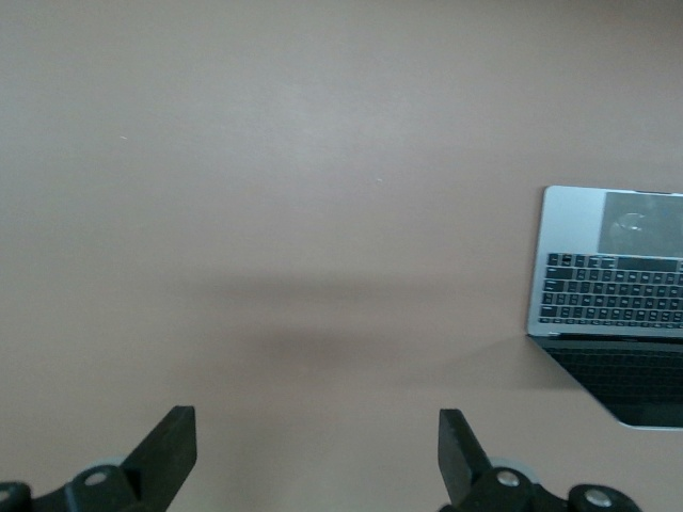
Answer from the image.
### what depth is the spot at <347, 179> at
Approximately 53.9 centimetres

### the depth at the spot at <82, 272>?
Approximately 54.0 centimetres

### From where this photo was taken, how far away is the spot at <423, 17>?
Approximately 51.2 centimetres

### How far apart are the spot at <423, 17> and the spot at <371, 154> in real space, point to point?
Approximately 17.8 centimetres

